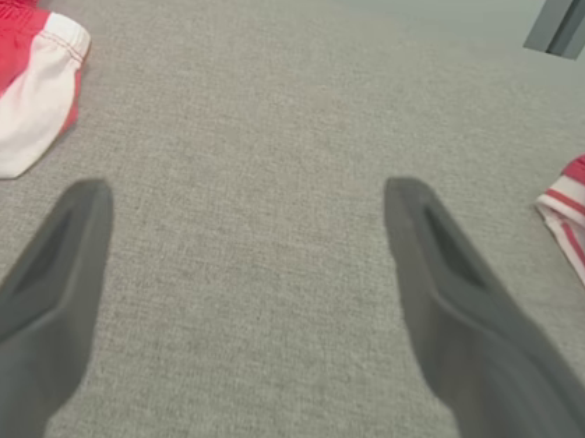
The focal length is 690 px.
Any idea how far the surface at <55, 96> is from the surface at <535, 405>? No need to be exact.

Just about 0.25 m.

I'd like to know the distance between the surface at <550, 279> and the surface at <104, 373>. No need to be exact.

It's about 0.18 m.

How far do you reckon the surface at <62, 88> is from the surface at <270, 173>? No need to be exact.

About 0.10 m apart.

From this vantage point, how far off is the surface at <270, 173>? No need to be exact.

0.30 m.

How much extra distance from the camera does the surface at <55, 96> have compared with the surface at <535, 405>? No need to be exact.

0.21 m farther.

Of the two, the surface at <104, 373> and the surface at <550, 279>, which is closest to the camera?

That's the surface at <104, 373>.

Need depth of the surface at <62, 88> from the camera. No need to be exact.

I'd estimate 0.28 m.

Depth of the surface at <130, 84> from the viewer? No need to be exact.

0.32 m, roughly.

